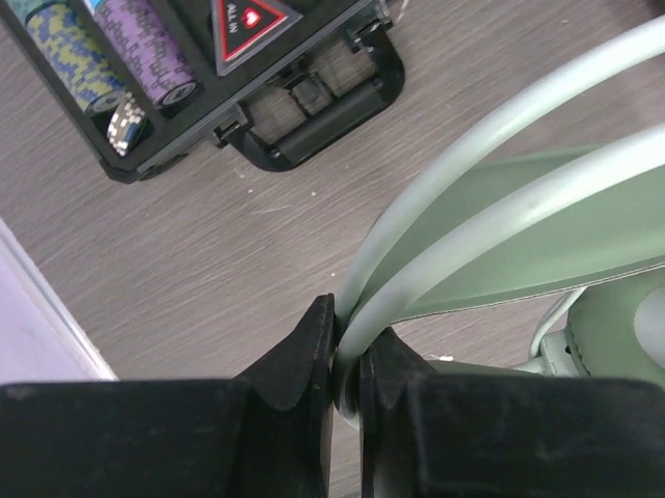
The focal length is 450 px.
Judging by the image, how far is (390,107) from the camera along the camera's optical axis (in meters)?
0.35

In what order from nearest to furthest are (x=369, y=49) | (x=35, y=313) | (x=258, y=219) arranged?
(x=369, y=49), (x=258, y=219), (x=35, y=313)

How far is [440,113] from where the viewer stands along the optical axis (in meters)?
0.34

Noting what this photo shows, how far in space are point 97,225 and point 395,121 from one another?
297 mm

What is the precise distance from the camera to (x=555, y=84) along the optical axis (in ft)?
0.28

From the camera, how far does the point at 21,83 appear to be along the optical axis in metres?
0.41

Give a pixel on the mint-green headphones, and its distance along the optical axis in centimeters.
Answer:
[660, 197], 10.9 centimeters

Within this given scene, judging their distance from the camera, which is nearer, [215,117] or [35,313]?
[215,117]

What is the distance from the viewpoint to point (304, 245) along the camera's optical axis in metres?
0.40

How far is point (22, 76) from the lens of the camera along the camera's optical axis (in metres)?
0.41

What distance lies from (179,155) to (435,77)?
213 mm

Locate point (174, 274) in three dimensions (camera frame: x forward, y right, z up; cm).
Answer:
(43.4, -15.1, -2.4)

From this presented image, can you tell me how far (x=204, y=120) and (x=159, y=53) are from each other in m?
0.05

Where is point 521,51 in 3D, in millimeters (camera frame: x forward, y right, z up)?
(320, 137, 144)

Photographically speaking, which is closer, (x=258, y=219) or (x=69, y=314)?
(x=258, y=219)

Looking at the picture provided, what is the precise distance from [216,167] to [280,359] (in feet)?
1.08

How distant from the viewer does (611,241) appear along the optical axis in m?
0.10

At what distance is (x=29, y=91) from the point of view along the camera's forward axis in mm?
411
